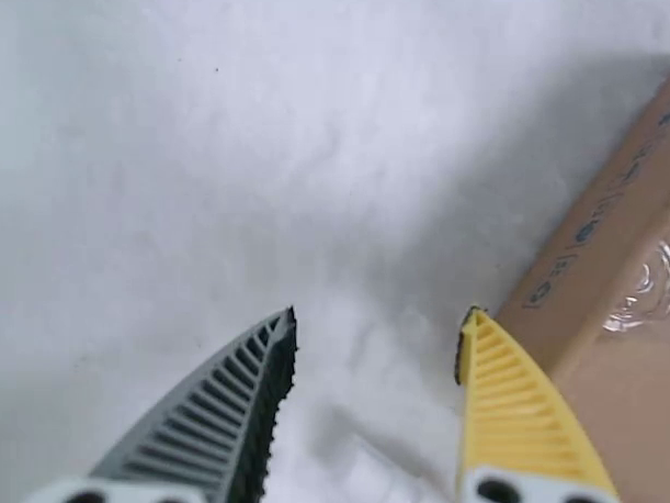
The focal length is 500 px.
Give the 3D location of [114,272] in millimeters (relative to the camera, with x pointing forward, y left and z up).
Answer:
(153, 68, -7)

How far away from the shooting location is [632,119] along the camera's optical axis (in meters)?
0.173

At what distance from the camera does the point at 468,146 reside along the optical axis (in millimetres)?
167

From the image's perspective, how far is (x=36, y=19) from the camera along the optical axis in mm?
151

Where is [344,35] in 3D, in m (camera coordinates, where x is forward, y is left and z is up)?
(0.165, -0.003, 0.071)

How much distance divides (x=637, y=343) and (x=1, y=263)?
0.202 m

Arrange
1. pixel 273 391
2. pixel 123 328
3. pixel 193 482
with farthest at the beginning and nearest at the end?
pixel 123 328
pixel 273 391
pixel 193 482

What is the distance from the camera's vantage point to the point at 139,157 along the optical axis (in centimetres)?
15.6

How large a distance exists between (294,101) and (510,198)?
0.078 m

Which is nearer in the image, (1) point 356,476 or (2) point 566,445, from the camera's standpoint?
(2) point 566,445

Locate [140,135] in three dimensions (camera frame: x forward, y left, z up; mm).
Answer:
(156, 61, 37)

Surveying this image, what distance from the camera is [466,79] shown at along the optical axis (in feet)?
0.553

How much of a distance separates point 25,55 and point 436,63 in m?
0.132

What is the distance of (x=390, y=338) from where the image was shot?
0.163 metres

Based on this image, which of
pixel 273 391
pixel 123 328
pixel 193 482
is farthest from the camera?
pixel 123 328

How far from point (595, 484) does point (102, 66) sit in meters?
0.167

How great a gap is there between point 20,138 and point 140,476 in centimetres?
12.1

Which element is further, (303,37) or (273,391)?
(303,37)

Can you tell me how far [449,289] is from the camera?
16.5cm

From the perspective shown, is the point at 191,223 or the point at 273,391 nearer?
the point at 273,391

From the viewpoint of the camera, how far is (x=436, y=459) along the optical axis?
163 mm

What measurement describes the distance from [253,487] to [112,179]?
106 mm

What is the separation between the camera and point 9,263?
0.493 feet
